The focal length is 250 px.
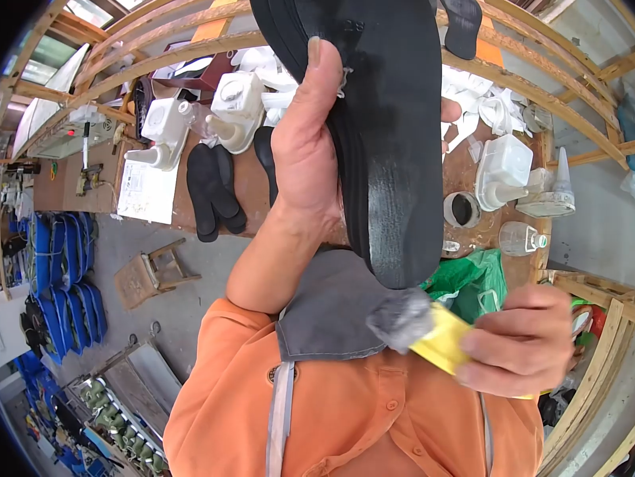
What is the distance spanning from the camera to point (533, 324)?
0.329ft

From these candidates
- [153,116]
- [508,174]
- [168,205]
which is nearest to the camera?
[508,174]

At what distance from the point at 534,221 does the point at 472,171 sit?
28.6 cm

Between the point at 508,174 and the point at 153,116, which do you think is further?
the point at 153,116

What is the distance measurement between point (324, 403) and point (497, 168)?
2.030 ft

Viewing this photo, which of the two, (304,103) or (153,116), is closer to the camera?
(304,103)

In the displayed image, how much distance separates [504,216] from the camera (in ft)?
1.842

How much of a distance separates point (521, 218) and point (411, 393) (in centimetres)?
67.1

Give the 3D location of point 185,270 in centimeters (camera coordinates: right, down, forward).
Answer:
(-82.7, 19.4, 136.3)

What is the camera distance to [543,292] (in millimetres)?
106

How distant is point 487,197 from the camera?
51.5 centimetres

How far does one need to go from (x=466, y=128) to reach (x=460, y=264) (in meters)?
0.388

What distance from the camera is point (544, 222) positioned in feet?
1.766

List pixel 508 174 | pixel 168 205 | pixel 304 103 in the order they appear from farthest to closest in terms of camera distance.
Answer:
pixel 168 205
pixel 508 174
pixel 304 103

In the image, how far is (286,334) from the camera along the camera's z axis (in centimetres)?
24.2

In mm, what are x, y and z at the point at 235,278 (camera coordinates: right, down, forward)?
(-98, 47, 281)

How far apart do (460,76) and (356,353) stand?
70.3cm

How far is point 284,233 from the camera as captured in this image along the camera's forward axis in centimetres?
19.6

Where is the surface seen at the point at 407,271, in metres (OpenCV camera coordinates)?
(0.055, 0.020, 0.142)

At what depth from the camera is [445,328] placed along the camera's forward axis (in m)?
0.129

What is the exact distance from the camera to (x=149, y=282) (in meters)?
0.958

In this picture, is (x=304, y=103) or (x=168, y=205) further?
(x=168, y=205)

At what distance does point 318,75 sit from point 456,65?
0.333 metres
